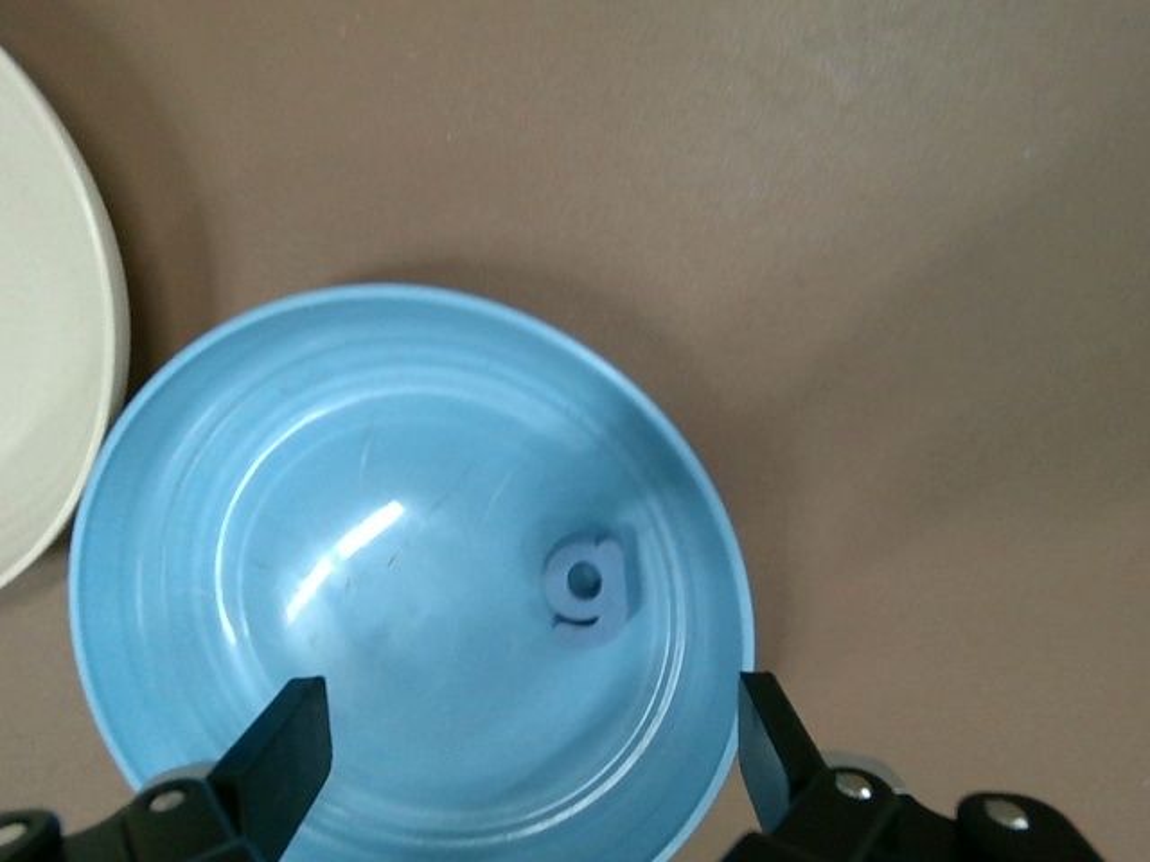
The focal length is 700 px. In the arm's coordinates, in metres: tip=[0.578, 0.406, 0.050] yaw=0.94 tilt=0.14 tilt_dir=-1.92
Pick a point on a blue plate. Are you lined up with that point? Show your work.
Blue plate: pixel (326, 483)
Where the gripper would land: (560, 613)
Gap right in the image ≈ -0.074 m
Gap up in the image ≈ 0.035 m
Image right, in the arm's axes = (cos(yaw), sin(yaw)) = (cos(0.94), sin(0.94)) = (0.590, 0.808)
Image up, in the arm's axes = (-sin(yaw), cos(yaw)) = (-0.808, 0.590)
Move = gap right × image right + gap up × image up = -0.074 × (0.590, 0.808) + 0.035 × (-0.808, 0.590) = (-0.072, -0.039) m
New position = tip + move = (0.578, 0.406) + (-0.072, -0.039) = (0.506, 0.367) m
Distance to move = √((-0.072)² + (-0.039)²) = 0.082 m
Lined up (within 0.02 m)? 0.082 ≥ 0.02, so no
